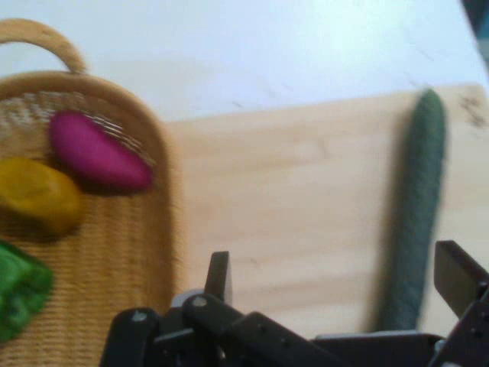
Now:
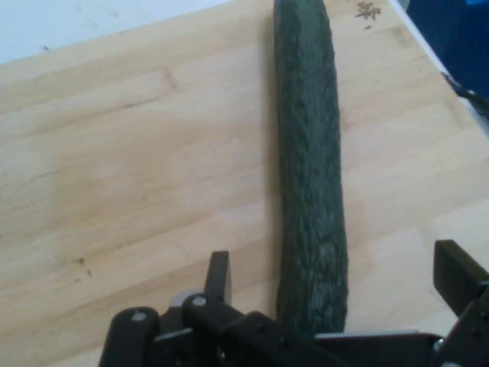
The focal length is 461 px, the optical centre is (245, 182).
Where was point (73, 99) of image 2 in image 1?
[258, 149]
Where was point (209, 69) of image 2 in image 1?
[352, 145]
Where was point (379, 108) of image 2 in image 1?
[470, 199]
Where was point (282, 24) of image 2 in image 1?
[413, 129]
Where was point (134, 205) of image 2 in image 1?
[291, 232]
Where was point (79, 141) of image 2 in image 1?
[260, 181]
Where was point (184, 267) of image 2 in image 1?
[318, 281]
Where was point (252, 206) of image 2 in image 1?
[368, 250]
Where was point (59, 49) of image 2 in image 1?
[251, 110]
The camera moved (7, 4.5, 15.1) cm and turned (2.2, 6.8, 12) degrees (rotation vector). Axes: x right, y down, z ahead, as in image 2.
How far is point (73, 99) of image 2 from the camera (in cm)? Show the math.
Match in image 1: (258, 149)
Lens distortion: small
With the camera's turn undone = (258, 149) rotated by (-2.2, -6.8, -12) degrees = (198, 170)
Disparity in x = 198 − 73 = 125 px
Pixels from centre = 198 − 245 = -47 px
Depth = (focal length × move right − pixels from centre × move ahead) / disparity = (461 × 7 − (-47) × 15.1) / 125 = (3227 − (-709.7)) / 125 = 3936.7 / 125 = 31.5 cm
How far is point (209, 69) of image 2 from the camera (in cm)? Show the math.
Match in image 1: (352, 145)
Lens distortion: small
With the camera's turn undone = (352, 145) rotated by (-2.2, -6.8, -12) degrees = (288, 148)
Disparity in x = 288 − 209 = 79 px
Pixels from centre = 288 − 245 = 43 px
Depth = (focal length × move right − pixels from centre × move ahead) / disparity = (461 × 7 − 43 × 15.1) / 79 = (3227 − 649.3) / 79 = 2577.7 / 79 = 32.6 cm
